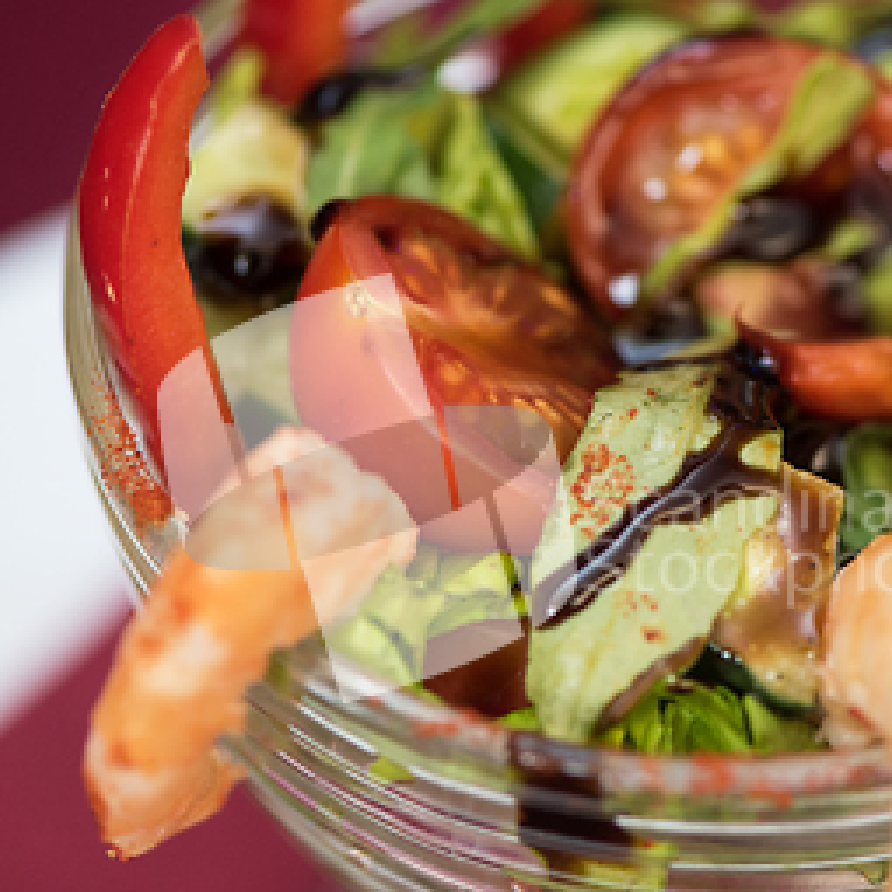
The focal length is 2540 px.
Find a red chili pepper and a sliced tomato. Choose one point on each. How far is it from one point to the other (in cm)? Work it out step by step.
Red chili pepper: pixel (148, 229), depth ≈ 23.3 cm
Sliced tomato: pixel (711, 152), depth ≈ 27.9 cm
Gap across the image ≈ 5.6 cm
Depth gap = 27.9 - 23.3 = 4.6 cm
Total distance = sqrt(gap across the image^2 + depth gap^2) = sqrt(5.6^2 + 4.6^2) = 7.2 cm
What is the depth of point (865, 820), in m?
0.22
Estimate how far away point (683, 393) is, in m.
0.24
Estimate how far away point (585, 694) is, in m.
0.23
